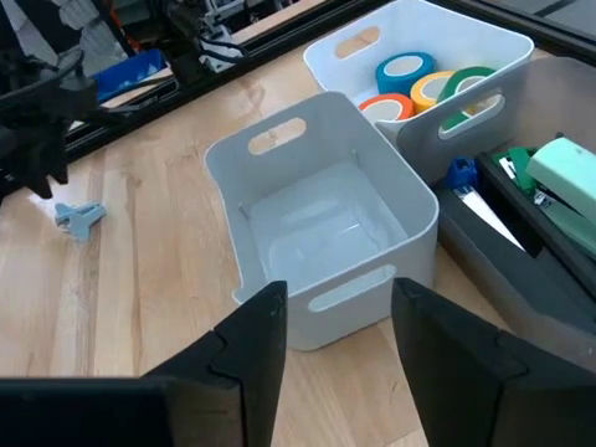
- Distance between point column 245, row 239 and point column 448, row 234 please
Answer in centimetres.
- Looks like 16.7 cm.
- Distance between point column 466, row 316 and point column 229, row 350 please
Answer in centimetres.
- Looks like 4.7 cm.
- Distance between point column 83, row 422 and point column 267, row 29 please
Answer in centimetres.
- Looks like 72.3 cm.
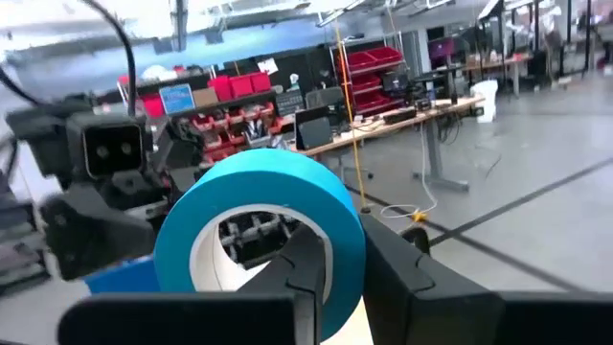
- Distance between point column 238, row 93 and point column 261, row 128 please
Answer in centimetres.
- Looks like 27.5 cm.
- Distance between point column 88, row 218 and point column 577, row 80 please
Answer in centimetres.
- Looks like 641.0 cm.
- Distance between point column 353, row 279 and point column 481, row 211 please
Answer in centimetres.
- Looks like 265.7 cm.
